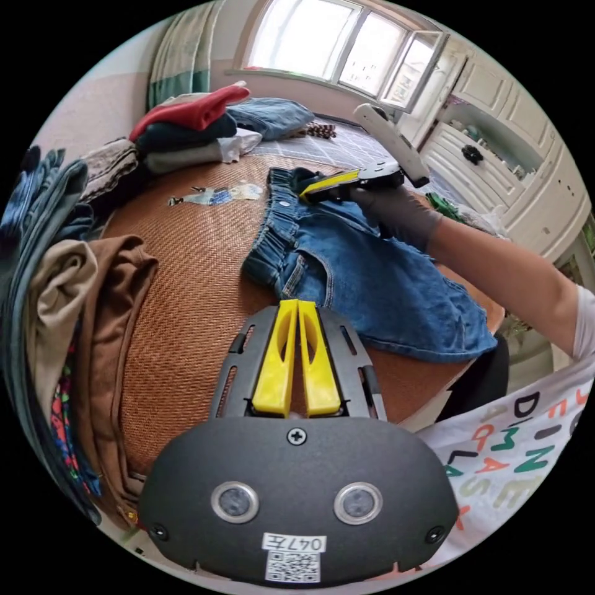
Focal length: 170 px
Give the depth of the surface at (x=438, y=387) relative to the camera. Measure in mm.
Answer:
Its depth is about 274 millimeters.
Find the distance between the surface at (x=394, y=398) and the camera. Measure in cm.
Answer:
About 23.0 centimeters from the camera.
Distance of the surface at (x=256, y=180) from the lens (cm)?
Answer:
39.2 centimeters.
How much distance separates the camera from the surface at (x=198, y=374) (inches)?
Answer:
Somewhere near 6.8 inches.
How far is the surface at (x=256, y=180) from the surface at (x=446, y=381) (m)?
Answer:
My estimate is 0.684 meters.
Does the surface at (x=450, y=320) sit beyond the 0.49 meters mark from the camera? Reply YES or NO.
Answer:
NO
